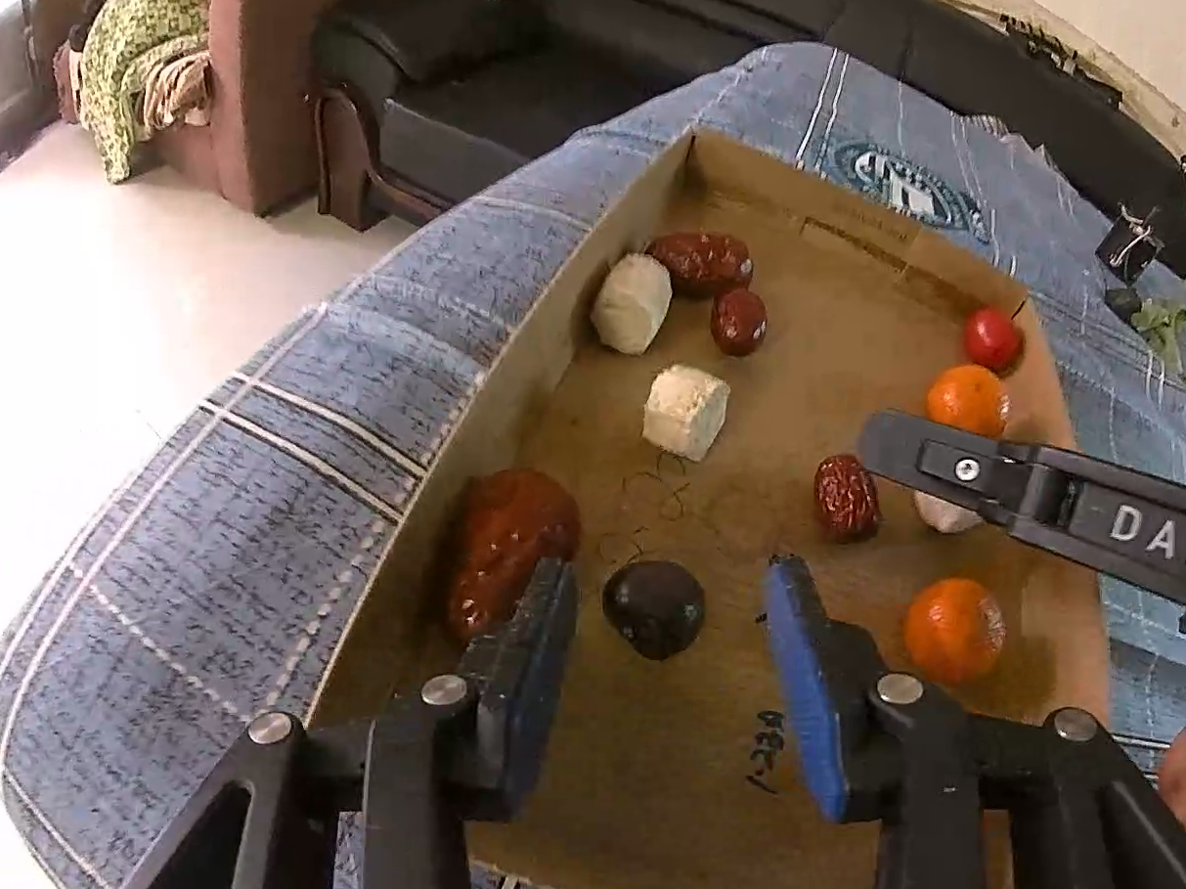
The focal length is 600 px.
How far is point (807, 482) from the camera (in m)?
0.20
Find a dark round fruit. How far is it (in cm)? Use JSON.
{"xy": [651, 603], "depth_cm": 14.0}
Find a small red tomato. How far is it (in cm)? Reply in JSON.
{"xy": [993, 338], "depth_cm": 26.9}
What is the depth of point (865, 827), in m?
0.13
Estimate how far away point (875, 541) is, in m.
0.19
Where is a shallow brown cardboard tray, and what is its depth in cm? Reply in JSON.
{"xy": [656, 811], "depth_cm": 12.4}
